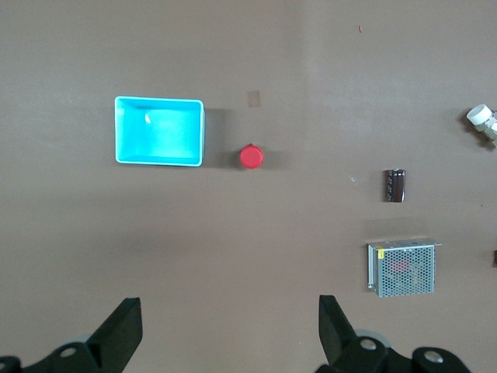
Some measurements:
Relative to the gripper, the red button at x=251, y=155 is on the right.
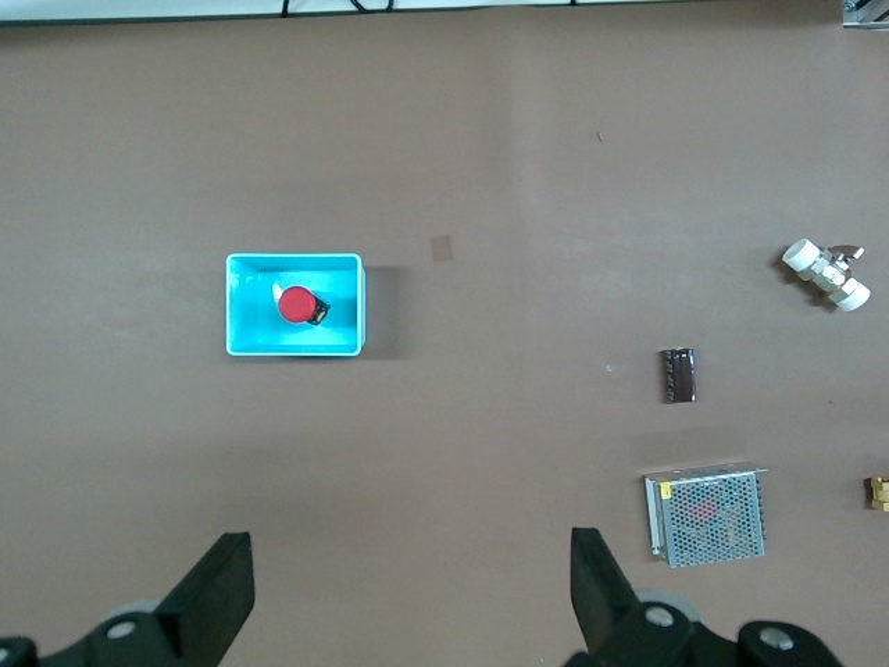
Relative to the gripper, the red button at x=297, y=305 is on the left.
